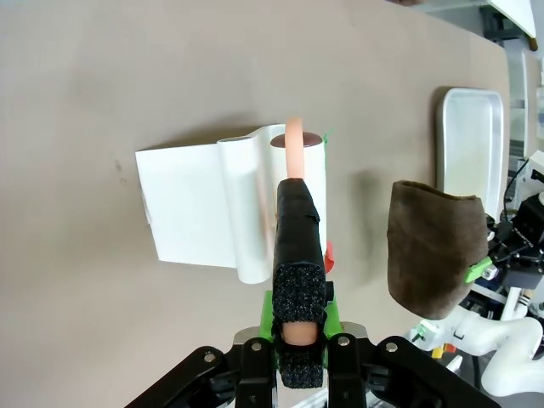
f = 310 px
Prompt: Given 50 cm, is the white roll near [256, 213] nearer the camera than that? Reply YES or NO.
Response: YES

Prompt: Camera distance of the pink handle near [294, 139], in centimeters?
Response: 19.4 cm

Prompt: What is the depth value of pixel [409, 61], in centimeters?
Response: 38.2 cm

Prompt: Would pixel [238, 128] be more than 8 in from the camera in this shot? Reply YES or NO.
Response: YES

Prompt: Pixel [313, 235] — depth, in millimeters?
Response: 119 mm

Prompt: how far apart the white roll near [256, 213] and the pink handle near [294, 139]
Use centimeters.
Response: 5.7 cm

